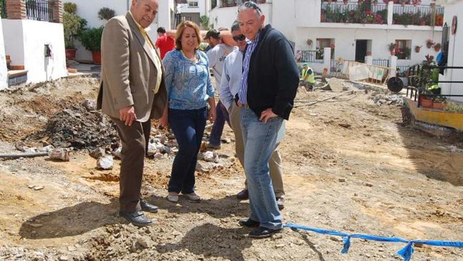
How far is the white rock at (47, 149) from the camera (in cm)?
645.3
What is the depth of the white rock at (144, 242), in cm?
367.8
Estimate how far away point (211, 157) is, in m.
6.953
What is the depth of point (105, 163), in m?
5.992
